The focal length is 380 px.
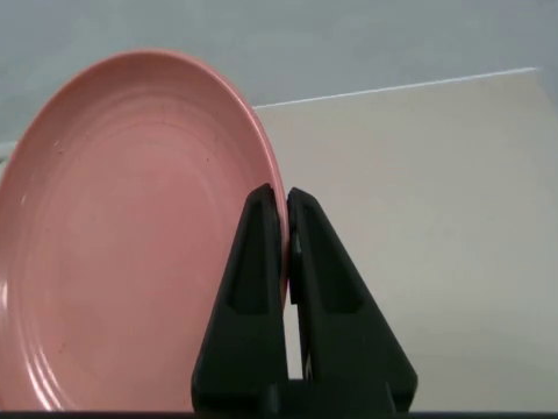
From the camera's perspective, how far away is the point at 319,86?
72.4 cm

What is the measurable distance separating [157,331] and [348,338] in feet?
0.315

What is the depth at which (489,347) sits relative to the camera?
303 millimetres

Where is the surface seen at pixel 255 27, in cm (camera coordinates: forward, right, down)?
(67.3, -4.5, -32.3)

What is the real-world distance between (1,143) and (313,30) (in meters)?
0.970

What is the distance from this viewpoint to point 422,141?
1.735ft

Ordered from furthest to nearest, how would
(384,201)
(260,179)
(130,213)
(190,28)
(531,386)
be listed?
(190,28) → (384,201) → (531,386) → (130,213) → (260,179)

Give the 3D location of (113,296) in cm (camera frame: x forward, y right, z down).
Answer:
(15.6, -7.0, 3.7)

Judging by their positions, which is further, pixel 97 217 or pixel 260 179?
pixel 97 217

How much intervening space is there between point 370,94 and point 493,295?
430mm

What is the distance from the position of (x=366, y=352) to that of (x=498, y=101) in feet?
1.922

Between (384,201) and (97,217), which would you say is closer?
(97,217)

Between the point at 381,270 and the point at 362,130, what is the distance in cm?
27.3

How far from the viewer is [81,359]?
0.156 m

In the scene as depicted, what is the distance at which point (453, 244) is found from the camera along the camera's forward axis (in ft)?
1.267

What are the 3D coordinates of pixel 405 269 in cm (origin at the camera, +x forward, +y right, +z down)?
(38.0, 12.1, 5.9)

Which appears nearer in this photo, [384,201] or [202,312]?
[202,312]

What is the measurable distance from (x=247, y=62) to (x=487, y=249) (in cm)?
54.0

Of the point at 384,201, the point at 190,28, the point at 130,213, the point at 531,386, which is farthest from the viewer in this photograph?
the point at 190,28

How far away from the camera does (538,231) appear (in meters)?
0.372

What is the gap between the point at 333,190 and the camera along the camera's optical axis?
501 mm

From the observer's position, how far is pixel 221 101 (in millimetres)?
132

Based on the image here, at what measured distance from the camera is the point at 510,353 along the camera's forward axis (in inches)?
11.66
